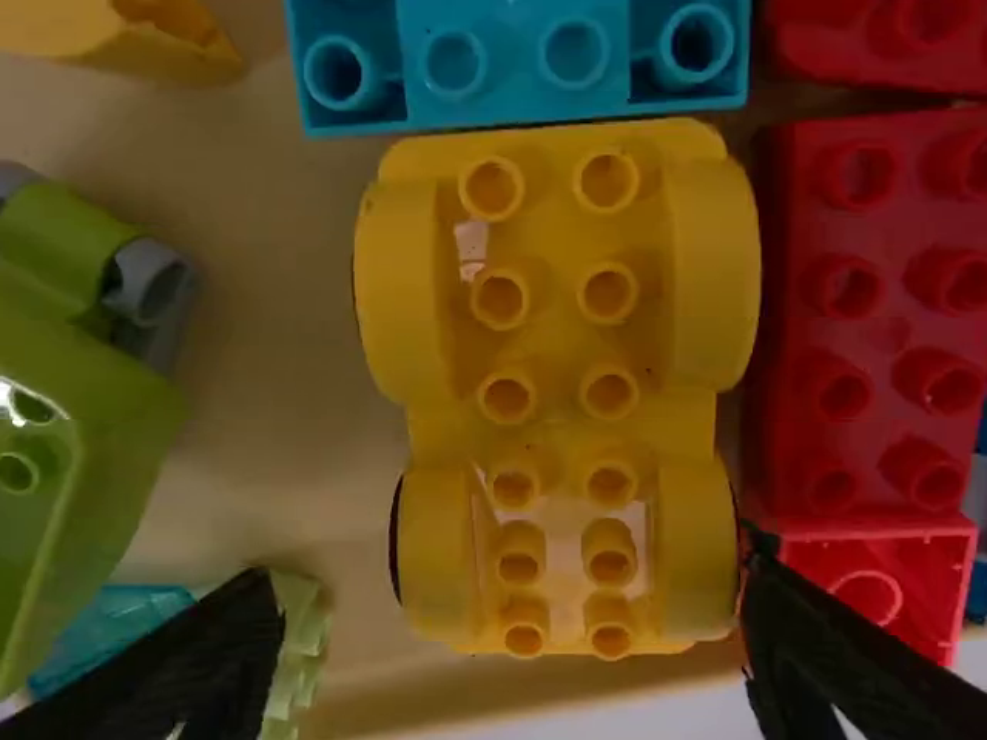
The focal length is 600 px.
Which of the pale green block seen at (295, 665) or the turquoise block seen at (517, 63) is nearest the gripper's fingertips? the pale green block
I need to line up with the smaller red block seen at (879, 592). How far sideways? 65 mm right
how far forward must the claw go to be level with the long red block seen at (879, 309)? about 14 mm
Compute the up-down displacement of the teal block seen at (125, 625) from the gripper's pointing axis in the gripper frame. 43 mm down
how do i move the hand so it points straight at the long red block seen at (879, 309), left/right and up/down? 55 mm right; 42 mm up
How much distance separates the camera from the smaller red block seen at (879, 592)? about 104 mm
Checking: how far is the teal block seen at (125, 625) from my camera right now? about 141 mm
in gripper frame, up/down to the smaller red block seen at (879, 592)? 7 mm down
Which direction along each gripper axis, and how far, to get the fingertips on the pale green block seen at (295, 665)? 44 mm left; 34 mm down; 14 mm forward
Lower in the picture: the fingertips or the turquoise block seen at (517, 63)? the fingertips
